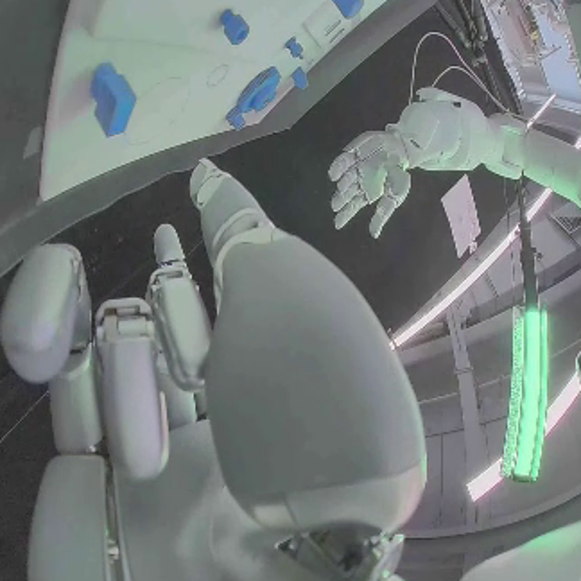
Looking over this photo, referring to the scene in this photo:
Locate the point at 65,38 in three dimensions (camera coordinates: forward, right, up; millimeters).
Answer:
(44, -81, 79)

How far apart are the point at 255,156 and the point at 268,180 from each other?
0.103m

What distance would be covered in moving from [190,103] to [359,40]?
393 mm

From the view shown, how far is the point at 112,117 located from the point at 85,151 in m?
0.065

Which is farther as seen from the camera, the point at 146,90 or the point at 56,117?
the point at 146,90

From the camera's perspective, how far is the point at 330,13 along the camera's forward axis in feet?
0.632

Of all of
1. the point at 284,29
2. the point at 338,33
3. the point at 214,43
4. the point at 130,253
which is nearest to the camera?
the point at 214,43

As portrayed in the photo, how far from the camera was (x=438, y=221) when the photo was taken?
45.98 inches

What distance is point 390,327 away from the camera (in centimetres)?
130.7

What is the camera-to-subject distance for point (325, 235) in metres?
1.155

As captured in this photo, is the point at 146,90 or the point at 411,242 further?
the point at 411,242

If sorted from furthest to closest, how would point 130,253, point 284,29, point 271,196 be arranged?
point 271,196 > point 130,253 > point 284,29

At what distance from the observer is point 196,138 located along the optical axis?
268 mm

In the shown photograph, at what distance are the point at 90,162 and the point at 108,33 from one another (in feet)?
0.347

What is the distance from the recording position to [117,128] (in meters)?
0.083

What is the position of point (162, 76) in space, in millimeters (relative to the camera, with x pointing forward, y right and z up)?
(116, -77, 112)

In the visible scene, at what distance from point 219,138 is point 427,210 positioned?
116.2 cm

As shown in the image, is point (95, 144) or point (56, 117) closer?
point (56, 117)

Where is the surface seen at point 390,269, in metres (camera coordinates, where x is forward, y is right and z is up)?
(1.229, 0.522, 0.080)

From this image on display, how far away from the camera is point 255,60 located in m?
0.191

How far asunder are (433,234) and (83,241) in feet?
5.018

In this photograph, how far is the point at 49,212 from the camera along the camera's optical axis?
0.388 feet

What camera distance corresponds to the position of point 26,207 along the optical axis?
90 mm
